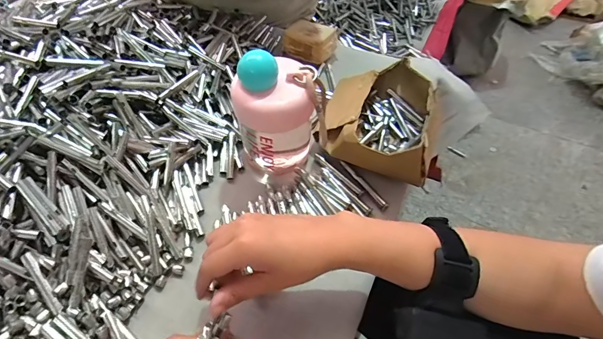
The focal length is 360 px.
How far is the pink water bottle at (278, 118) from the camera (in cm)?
41.7
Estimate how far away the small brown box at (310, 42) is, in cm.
59.7
